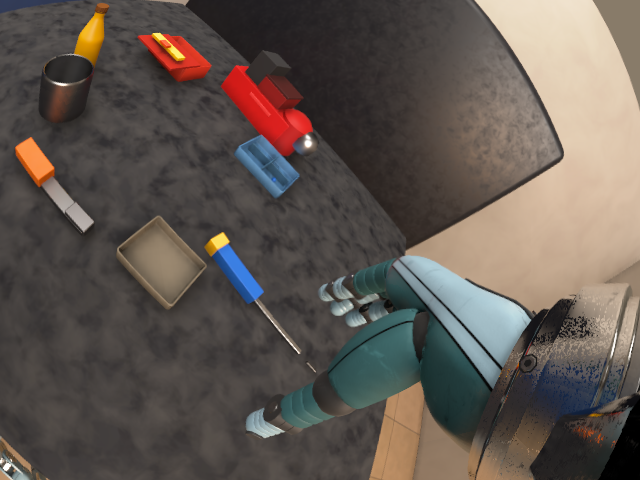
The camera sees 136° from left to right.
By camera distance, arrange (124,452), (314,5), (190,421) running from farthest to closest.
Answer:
(314,5) → (190,421) → (124,452)

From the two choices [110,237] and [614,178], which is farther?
[614,178]

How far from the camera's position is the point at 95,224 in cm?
31.5

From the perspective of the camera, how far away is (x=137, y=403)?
0.254 m

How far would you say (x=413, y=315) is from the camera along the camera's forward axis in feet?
0.252

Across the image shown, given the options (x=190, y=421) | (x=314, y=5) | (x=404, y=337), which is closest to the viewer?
(x=404, y=337)

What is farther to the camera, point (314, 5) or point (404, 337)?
point (314, 5)

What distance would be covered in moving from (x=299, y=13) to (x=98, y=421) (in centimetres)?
147.0

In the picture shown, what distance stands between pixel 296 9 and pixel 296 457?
154.5 centimetres

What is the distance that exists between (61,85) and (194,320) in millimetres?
468

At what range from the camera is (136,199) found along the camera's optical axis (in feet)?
1.272

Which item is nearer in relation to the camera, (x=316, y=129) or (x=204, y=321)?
(x=204, y=321)

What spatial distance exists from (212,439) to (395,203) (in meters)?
1.278

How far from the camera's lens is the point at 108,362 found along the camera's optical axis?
9.95 inches

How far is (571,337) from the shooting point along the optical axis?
2.9 cm

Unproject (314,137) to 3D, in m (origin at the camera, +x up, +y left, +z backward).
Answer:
(0.297, 0.016, -0.742)

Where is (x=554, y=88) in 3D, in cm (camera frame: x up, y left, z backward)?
(84.6, -131.0, -92.1)

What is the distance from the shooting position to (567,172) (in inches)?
44.73

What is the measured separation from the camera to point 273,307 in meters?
0.506

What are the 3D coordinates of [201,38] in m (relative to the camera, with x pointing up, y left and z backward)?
(0.784, 0.461, -0.770)

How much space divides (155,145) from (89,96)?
0.210 m

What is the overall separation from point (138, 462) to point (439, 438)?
231.9 centimetres

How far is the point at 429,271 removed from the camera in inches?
3.63
